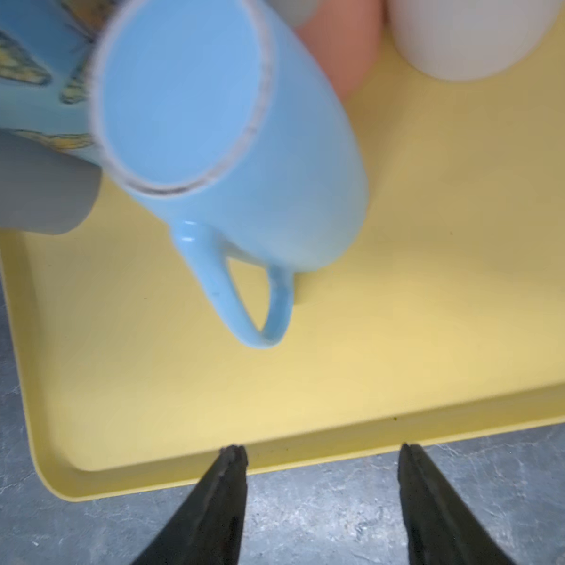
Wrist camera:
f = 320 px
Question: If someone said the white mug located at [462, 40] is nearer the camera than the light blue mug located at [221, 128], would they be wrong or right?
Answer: wrong

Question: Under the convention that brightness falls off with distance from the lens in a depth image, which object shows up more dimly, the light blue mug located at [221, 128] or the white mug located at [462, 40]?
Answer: the white mug

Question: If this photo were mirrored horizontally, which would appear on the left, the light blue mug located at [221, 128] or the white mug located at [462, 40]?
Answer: the white mug

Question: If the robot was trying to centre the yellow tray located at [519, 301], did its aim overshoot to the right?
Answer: no

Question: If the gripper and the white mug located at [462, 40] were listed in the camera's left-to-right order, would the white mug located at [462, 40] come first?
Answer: no

